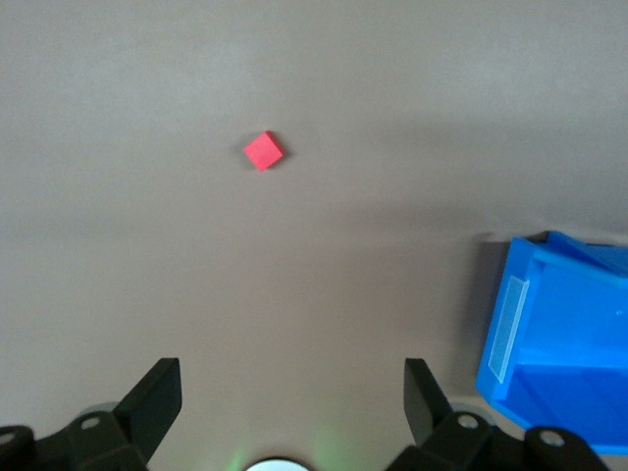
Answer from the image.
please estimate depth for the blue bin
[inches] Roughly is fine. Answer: 23 inches
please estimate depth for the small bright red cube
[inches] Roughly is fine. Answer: 18 inches
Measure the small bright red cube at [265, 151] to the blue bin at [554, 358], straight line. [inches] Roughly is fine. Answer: 21 inches
